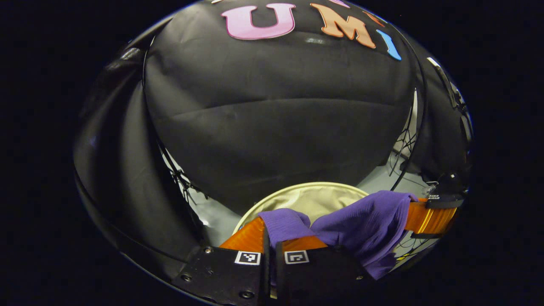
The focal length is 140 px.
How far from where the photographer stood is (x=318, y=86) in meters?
0.395

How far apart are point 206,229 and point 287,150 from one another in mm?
838

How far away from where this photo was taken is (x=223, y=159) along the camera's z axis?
50.3 centimetres

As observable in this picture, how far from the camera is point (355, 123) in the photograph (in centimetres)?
48.2

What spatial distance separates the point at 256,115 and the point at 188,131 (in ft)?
0.824

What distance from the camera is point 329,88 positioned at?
1.311 feet

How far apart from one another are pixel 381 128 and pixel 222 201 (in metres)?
0.913

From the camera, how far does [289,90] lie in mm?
401

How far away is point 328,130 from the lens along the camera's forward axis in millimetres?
493

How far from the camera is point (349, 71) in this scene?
358 mm

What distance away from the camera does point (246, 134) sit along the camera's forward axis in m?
0.466

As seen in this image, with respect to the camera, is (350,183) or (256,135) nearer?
(256,135)

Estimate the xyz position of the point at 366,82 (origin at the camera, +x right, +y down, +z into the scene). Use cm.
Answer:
(39.7, -35.0, 37.8)

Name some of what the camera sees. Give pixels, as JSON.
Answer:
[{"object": "purple garment", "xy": [366, 225]}]

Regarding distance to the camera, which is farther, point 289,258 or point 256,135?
point 256,135

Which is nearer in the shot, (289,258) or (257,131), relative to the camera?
(289,258)

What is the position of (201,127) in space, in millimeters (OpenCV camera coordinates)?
(-245, -115, 419)

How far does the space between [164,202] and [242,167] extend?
0.385 meters
